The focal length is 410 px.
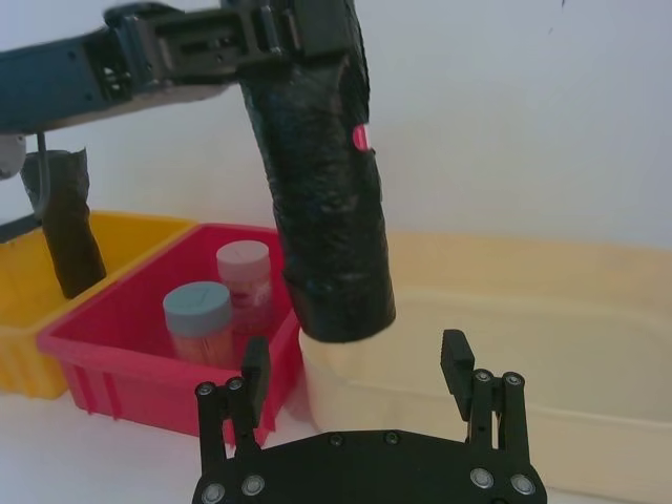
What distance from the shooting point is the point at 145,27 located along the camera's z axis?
12.6 cm

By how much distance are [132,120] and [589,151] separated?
21.07 inches

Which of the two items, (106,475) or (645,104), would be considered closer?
(106,475)

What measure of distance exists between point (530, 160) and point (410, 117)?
13.8 centimetres

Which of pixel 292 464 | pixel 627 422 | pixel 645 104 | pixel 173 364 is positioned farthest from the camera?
pixel 645 104

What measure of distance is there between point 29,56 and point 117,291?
10.21 inches

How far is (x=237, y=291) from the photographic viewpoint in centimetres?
38.1

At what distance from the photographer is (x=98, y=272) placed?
45.8cm

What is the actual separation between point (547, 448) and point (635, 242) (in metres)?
0.34

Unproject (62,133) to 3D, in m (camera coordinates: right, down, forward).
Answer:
(-0.372, -0.160, 0.551)

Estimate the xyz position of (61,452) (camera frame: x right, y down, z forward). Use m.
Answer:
(-0.195, 0.141, 0.288)

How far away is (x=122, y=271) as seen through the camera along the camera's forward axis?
381mm

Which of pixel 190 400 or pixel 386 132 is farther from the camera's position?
pixel 386 132

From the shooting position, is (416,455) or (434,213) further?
(434,213)

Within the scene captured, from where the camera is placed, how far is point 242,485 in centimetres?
10.0

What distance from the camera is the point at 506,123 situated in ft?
1.41

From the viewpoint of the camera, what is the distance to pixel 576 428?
219mm

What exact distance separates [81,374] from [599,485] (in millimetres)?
344

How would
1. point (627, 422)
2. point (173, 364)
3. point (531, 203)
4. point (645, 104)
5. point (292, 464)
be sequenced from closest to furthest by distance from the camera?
1. point (292, 464)
2. point (627, 422)
3. point (173, 364)
4. point (645, 104)
5. point (531, 203)

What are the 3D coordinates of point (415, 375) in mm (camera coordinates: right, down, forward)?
(68, 108, 362)

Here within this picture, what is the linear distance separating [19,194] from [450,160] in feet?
2.04

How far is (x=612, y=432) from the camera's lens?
21.4cm

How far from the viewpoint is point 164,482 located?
269mm
